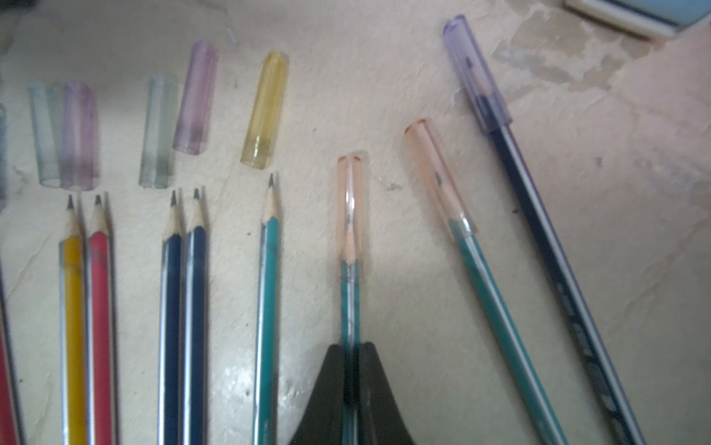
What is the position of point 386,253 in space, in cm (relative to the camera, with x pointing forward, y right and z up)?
(10.4, 1.5, -1.3)

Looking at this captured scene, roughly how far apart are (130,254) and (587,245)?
0.194 meters

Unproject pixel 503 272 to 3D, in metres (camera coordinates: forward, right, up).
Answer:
(0.100, 0.061, -0.019)

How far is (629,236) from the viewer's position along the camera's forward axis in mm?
98

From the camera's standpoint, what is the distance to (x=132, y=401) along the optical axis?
0.105m

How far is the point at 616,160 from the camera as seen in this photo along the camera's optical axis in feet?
0.333

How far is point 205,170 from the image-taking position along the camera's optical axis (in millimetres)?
114

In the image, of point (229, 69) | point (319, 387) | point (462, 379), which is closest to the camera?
point (319, 387)

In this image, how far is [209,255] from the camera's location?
109 millimetres

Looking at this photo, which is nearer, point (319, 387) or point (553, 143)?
point (319, 387)

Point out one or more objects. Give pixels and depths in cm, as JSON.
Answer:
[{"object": "teal pencil", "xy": [350, 300], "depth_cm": 10.1}, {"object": "yellow cover", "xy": [265, 111], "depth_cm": 10.8}, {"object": "purple cover", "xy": [477, 72], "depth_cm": 10.3}, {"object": "dark pencil", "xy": [546, 239], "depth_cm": 9.5}]

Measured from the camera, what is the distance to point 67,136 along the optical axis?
0.389ft

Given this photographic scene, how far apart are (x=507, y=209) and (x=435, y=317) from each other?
0.167 ft

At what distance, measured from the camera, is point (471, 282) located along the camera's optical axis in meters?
0.100

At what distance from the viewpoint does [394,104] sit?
111 millimetres

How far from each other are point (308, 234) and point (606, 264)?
0.119 metres

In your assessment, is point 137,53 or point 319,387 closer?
point 319,387

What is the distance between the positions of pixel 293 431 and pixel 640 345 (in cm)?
13.6
